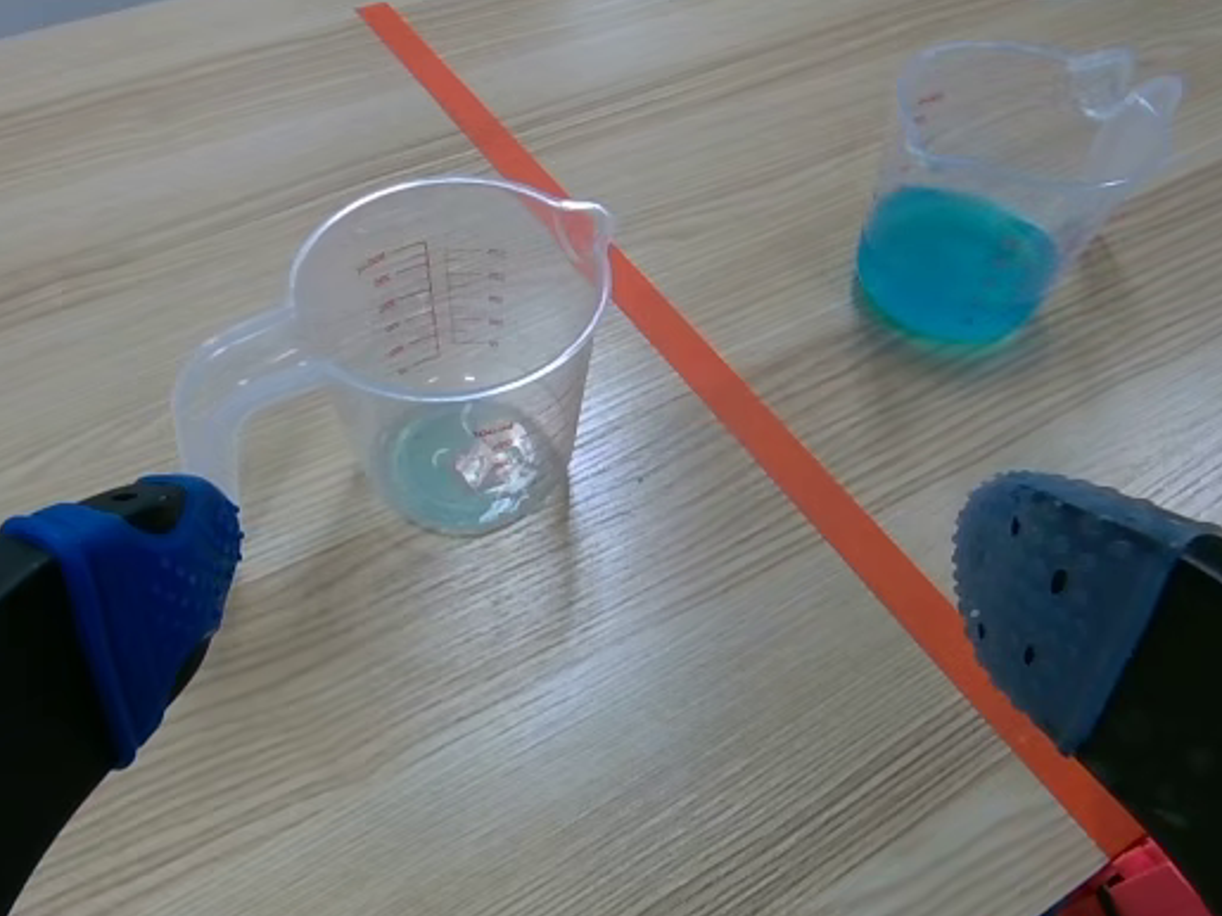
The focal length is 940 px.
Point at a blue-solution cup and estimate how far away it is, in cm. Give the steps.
Position in the image: (1021, 143)
Edge pixels: (978, 343), (1050, 48)
Span in pixels = sqrt((1050 - 978)^2 + (343 - 48)^2) = 304 px
Physical span: about 11.2 cm
Distance from the camera = focal length * physical span / span in pixels = 940 * 11.2 / 304 = 34.6 cm
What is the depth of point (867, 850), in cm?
25.5
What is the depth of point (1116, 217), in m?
0.420
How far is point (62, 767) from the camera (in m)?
0.082
